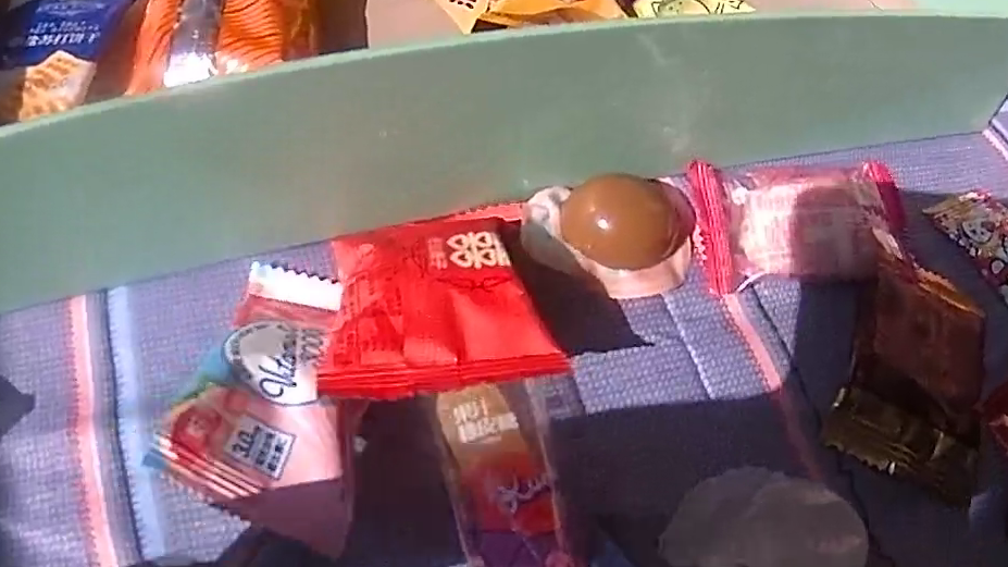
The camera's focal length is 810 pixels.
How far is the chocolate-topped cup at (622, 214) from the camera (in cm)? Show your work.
Actual size: about 2.5 cm
Opposite edges: (622, 174), (622, 270)
Size in pixels = 270 - 174 = 96 px
Depth = focal length * actual size / size in pixels = 810 * 2.5 / 96 = 21.1 cm
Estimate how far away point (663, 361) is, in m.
0.192
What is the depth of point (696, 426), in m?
0.184
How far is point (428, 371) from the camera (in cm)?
15.5
